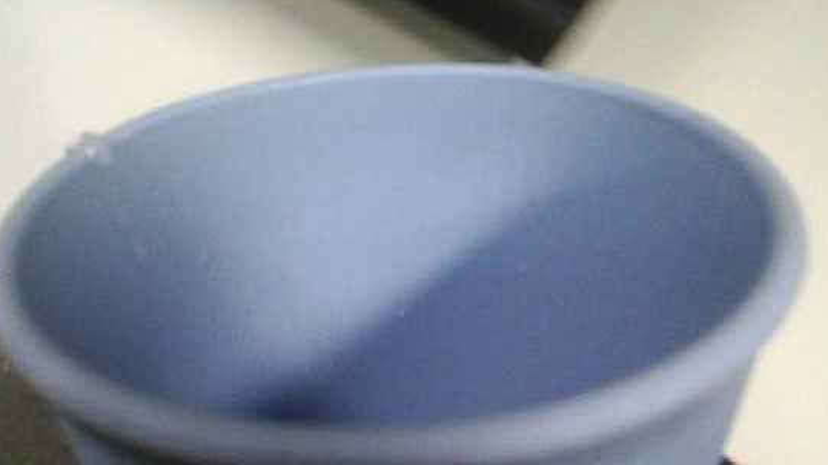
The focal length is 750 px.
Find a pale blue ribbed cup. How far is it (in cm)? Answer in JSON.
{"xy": [389, 342], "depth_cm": 13.5}
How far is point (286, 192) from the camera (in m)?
0.118
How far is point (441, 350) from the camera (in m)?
0.136
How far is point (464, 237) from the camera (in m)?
0.127
